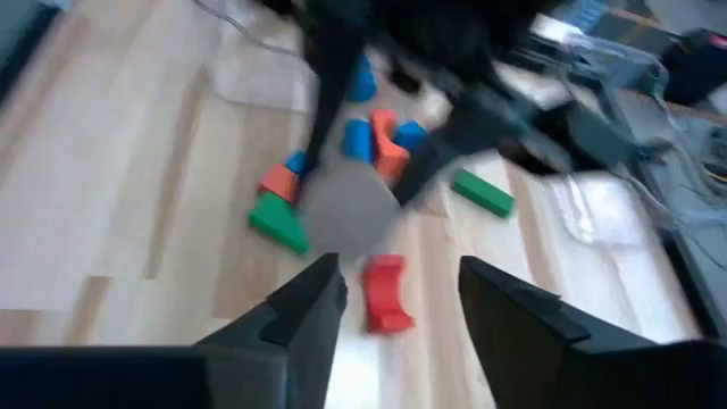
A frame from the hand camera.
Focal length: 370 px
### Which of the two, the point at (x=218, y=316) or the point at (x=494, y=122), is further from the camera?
point at (x=218, y=316)

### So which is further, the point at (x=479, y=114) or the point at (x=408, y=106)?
point at (x=408, y=106)

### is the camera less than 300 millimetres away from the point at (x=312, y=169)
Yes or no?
Yes.

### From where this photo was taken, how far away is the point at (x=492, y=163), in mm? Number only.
458

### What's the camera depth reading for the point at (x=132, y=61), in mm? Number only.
362

